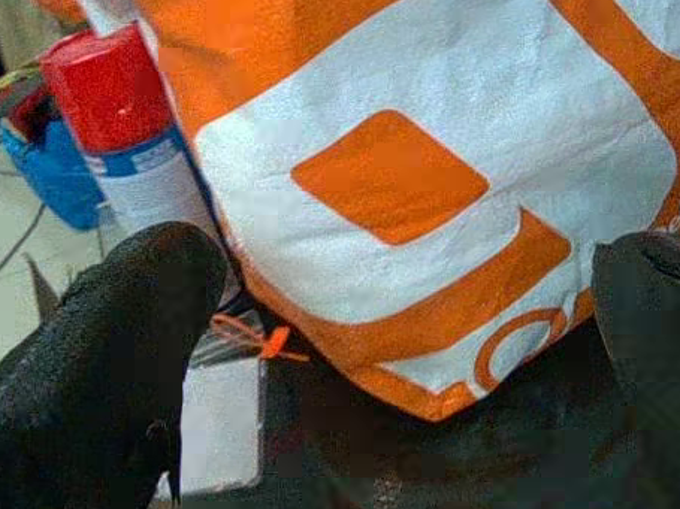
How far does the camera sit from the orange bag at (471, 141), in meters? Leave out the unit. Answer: 0.229
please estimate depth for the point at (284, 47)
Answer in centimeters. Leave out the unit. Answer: 20.2
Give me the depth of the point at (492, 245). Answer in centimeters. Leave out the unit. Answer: 25.9
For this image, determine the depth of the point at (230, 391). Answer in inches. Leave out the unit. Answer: 14.5
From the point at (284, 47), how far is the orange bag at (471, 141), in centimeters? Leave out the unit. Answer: 7.9
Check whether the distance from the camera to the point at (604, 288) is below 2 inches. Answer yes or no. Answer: no
